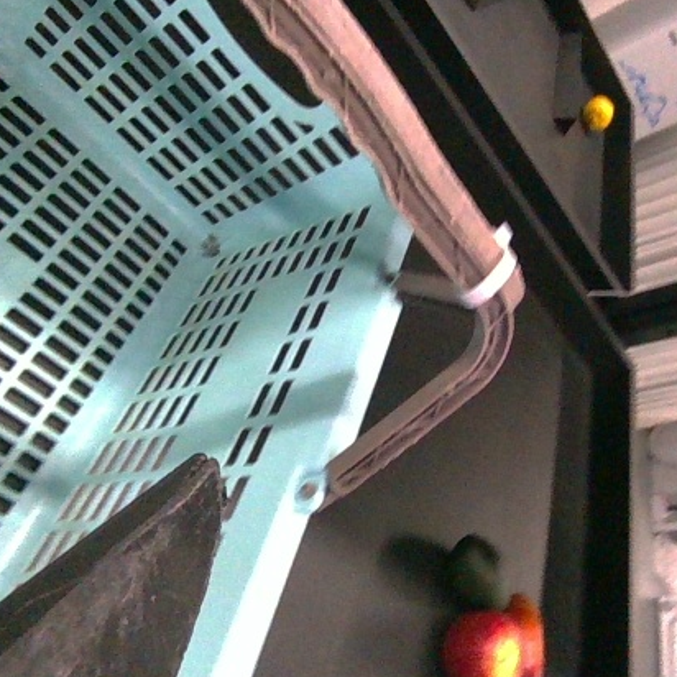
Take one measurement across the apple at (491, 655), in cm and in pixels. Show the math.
True size ≈ 7.4 cm
Edge pixels: (442, 655), (521, 655)
Size in the image = 521 - 442 = 79 px
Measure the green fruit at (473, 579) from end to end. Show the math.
True size ≈ 7.0 cm
Edge pixels: (465, 537), (480, 608)
Size in the image = √((480 - 465)² + (608 - 537)²) = 73 px
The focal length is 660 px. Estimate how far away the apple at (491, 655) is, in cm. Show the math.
Distance = focal length × true size / size in the image = 660 × 7.4 / 79 = 61.8 cm
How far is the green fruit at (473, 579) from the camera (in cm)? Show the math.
Distance = focal length × true size / size in the image = 660 × 7.0 / 73 = 63.3 cm
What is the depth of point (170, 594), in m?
0.084
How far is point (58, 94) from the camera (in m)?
0.442
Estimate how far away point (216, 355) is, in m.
0.419
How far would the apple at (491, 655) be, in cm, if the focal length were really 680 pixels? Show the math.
Distance = focal length × true size / size in the image = 680 × 7.4 / 79 = 63.7 cm
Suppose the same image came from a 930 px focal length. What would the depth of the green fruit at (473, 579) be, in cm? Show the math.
Distance = focal length × true size / size in the image = 930 × 7.0 / 73 = 89.2 cm
